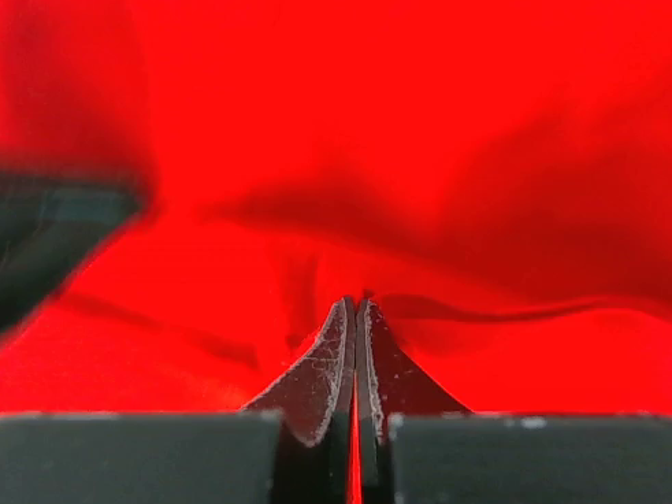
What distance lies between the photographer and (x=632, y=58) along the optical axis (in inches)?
6.08

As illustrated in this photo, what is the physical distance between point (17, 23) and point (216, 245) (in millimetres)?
130

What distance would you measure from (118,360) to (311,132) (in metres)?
0.15

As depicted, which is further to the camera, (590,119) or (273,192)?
(273,192)

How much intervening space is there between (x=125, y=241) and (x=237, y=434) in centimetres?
22.9

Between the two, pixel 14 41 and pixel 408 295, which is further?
pixel 14 41

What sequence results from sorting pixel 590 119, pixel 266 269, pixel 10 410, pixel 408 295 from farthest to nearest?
pixel 10 410
pixel 266 269
pixel 408 295
pixel 590 119

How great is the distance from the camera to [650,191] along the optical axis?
0.16 meters

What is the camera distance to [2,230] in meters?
0.19

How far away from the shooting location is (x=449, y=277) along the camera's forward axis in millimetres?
194

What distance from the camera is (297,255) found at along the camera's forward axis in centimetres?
21.4

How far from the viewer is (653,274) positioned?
17.0 centimetres

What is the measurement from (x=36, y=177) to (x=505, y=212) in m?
0.17

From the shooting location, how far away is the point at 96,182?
0.676ft

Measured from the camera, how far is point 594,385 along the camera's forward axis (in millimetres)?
183

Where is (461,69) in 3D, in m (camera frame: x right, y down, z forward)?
(0.042, -0.060, 0.173)

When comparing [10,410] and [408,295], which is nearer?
[408,295]

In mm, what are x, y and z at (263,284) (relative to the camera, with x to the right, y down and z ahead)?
(-30, 13, 224)

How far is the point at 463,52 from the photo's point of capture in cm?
17.2

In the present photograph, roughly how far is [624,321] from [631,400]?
0.095ft

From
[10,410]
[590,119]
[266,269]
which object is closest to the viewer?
[590,119]

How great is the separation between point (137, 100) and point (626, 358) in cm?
20.8

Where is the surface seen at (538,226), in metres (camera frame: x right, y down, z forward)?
(0.070, -0.009, 0.181)
